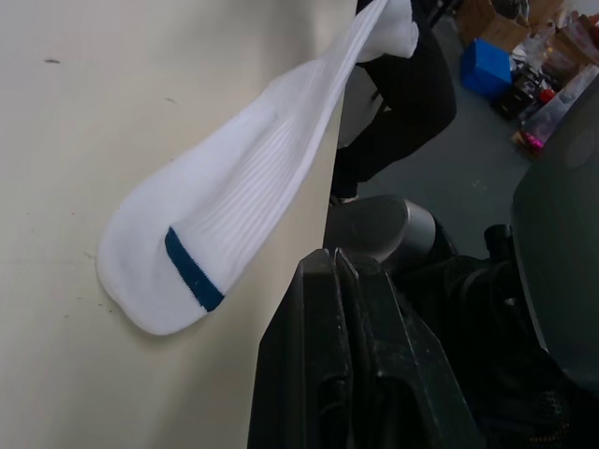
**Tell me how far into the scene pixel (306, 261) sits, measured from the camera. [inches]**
Approximately 3.2 in.

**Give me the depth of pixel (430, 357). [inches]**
2.4 in from the camera.

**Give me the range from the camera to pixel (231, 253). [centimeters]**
It's about 13.0 cm away.

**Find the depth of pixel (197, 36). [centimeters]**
Somewhere near 24.8 cm.

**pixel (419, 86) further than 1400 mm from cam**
No.

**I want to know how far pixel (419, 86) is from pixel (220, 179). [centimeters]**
They're about 82.5 cm apart.

